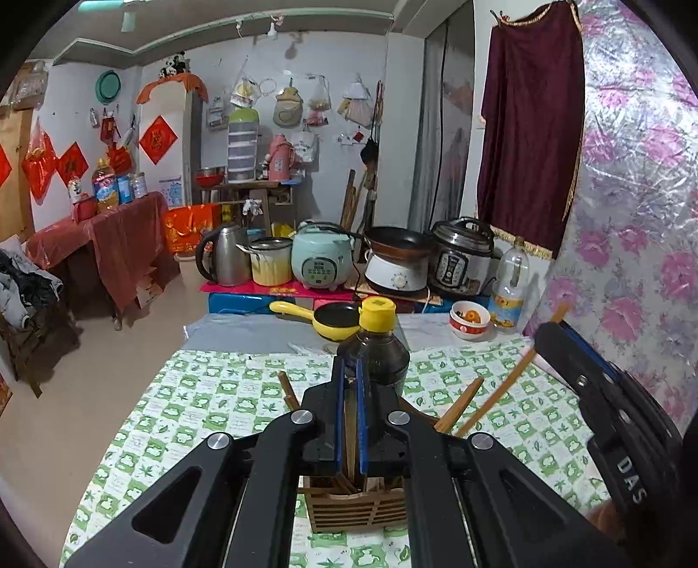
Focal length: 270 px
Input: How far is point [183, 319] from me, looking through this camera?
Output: Approximately 1.490m.
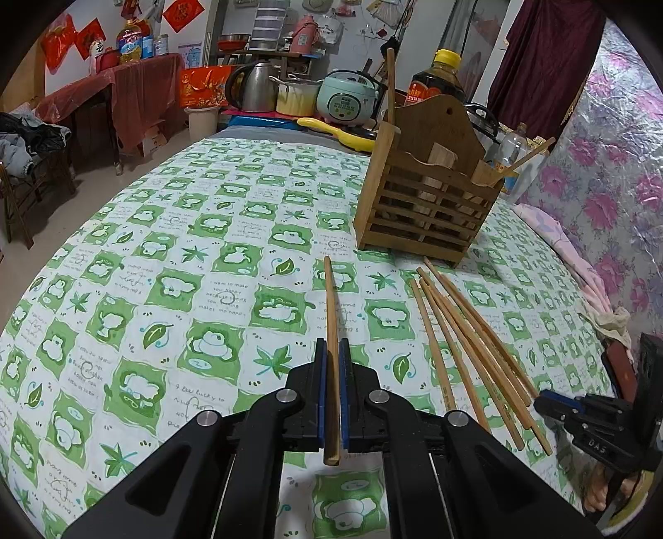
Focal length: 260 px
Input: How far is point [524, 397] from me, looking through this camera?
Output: Approximately 0.177m.
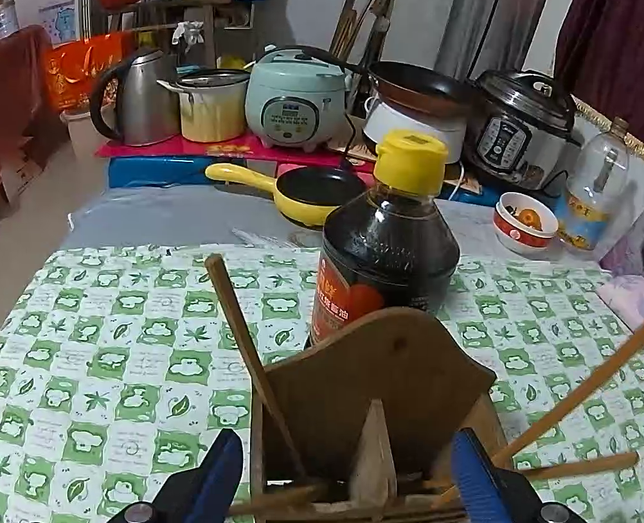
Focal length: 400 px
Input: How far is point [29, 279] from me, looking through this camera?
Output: Approximately 1.128m.
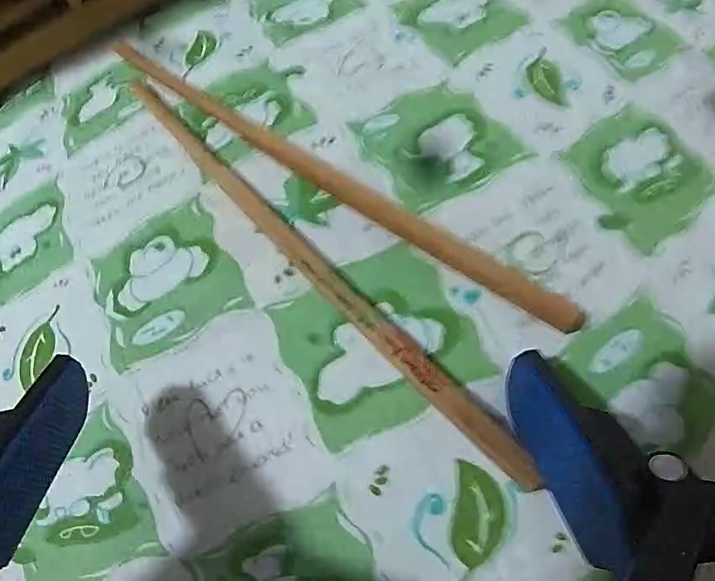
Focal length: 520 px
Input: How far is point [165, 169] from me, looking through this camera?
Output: Approximately 0.162m.
